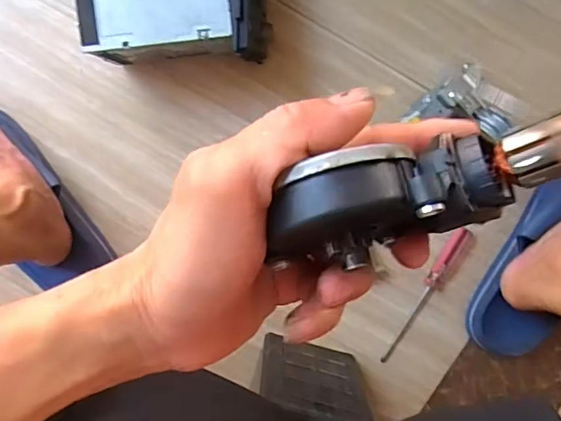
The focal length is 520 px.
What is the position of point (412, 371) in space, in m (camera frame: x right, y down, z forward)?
(0.168, 0.206, 0.673)

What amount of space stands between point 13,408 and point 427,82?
54.8 centimetres

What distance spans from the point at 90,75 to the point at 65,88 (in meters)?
0.034

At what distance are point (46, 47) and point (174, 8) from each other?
0.657ft

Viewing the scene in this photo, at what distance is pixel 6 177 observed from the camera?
21.68 inches

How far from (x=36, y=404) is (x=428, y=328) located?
0.553 m

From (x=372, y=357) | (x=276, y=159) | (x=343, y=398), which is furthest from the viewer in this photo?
(x=372, y=357)

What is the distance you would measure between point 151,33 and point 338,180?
1.291 ft

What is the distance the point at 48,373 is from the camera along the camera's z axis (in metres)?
0.191

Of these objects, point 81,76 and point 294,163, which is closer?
point 294,163

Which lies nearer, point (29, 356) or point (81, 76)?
point (29, 356)

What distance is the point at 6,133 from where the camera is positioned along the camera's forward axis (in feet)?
1.918

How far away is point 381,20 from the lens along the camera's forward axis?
621mm

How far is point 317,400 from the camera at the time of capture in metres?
0.524

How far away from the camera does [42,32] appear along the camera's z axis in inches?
23.84

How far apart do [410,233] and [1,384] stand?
169mm

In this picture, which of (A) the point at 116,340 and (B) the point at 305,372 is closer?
(A) the point at 116,340

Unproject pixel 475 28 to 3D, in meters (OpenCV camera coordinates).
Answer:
(0.226, -0.211, 0.607)

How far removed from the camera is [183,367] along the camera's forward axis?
0.217m

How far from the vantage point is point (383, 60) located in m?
0.624

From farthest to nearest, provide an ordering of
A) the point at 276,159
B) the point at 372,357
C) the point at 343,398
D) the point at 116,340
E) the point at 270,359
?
the point at 372,357, the point at 270,359, the point at 343,398, the point at 116,340, the point at 276,159

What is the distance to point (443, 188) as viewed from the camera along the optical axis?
17.9cm

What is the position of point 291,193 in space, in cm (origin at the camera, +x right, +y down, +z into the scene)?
(0.4, -0.6, 18.3)
